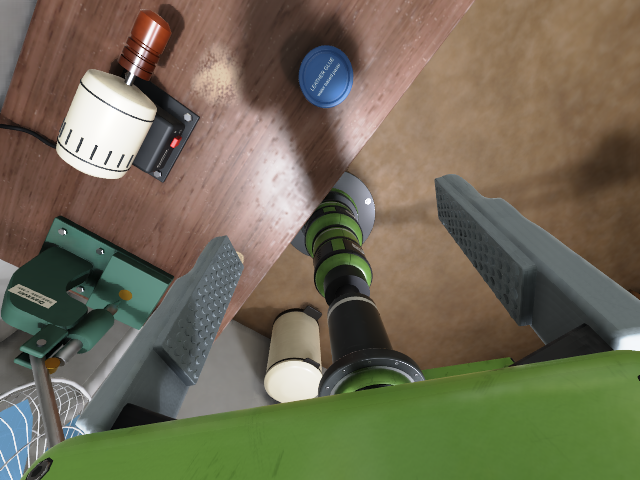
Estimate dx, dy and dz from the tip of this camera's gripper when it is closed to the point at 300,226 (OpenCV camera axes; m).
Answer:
(-0.039, -0.017, 0.352)

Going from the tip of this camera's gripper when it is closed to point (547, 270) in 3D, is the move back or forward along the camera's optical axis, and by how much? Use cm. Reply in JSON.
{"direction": "back", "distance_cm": 7.7}

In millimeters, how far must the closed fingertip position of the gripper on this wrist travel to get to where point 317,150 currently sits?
333

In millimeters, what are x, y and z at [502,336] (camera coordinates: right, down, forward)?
(1045, 552, 1647)

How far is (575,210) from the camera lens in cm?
136.6

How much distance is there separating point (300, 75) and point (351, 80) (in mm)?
67

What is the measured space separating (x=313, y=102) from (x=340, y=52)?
0.221 feet

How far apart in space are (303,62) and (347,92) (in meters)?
0.067

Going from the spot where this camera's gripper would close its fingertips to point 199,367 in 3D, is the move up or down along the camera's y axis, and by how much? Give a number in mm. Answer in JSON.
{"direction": "down", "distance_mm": 53}

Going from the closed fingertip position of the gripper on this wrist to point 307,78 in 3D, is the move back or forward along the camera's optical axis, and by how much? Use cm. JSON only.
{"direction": "forward", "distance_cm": 23.2}

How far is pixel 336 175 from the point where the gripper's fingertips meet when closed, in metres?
0.337

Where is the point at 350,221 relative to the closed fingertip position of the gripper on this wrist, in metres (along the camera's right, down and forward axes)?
(0.098, -0.056, 0.832)

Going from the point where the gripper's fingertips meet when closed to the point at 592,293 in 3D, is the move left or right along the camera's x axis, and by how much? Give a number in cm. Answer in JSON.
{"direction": "right", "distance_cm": 5.2}

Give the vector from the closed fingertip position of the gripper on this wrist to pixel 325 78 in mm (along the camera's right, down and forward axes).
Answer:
(2, -206, 233)

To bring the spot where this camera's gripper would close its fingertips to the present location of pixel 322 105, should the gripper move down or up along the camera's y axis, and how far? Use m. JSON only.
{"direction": "up", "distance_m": 0.176}

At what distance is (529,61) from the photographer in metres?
1.112

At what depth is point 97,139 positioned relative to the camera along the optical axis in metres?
0.319

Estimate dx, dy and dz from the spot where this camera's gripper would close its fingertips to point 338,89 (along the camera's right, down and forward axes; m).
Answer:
(0.020, -0.195, 0.238)

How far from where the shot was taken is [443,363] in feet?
5.594

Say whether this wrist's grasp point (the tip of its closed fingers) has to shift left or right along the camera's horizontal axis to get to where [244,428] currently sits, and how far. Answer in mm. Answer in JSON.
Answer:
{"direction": "left", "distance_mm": 17}
